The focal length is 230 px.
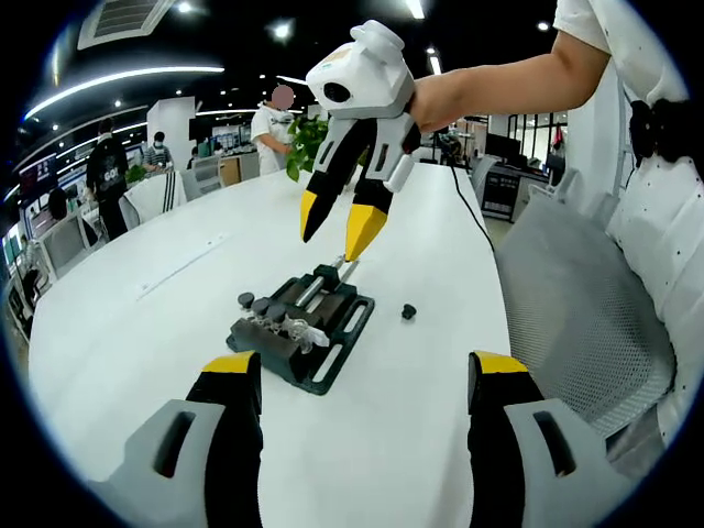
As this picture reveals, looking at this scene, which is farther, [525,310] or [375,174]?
[525,310]

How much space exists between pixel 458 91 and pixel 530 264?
280 millimetres

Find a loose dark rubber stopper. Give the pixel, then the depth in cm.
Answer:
[408, 312], 28.0 cm

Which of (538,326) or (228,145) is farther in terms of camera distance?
(228,145)

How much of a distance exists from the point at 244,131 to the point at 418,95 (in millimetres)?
6864

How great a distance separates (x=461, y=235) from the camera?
511mm

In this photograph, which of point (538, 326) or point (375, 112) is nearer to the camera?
point (375, 112)

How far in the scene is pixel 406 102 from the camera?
16.8cm

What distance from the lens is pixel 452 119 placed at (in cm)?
18.8

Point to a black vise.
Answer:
(330, 344)

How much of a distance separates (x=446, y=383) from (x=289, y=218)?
0.54m

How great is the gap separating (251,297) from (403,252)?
29.5 cm

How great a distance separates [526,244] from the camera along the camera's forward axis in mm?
333

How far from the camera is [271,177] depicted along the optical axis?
48.42 inches

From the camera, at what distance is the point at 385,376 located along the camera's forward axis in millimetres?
211

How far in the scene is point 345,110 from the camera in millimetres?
176

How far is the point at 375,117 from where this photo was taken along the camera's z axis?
177 millimetres

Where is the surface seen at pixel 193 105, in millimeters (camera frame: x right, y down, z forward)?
(-4140, -3745, 3705)

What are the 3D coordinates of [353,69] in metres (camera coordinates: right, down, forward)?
(-0.005, -0.132, 0.126)
